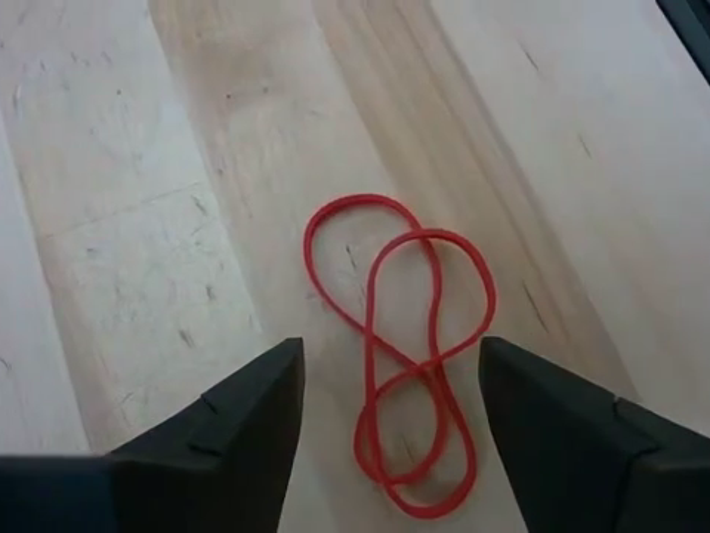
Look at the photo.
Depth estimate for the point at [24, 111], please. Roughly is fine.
5 in
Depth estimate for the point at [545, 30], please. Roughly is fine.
5 in
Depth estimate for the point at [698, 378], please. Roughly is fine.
4 in
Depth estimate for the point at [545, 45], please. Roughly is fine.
5 in
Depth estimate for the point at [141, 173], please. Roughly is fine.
5 in
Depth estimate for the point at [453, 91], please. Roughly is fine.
5 in
